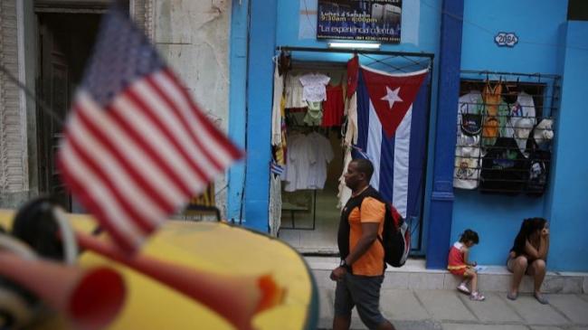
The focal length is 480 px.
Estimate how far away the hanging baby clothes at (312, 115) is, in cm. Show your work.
Edges: (312, 101), (312, 126)
True span ≈ 31.4 cm
Span in the image = 126 − 101 = 25 px
Depth = focal length × true span ÷ span in the image = 480 × 31.4 ÷ 25 = 602.9 cm
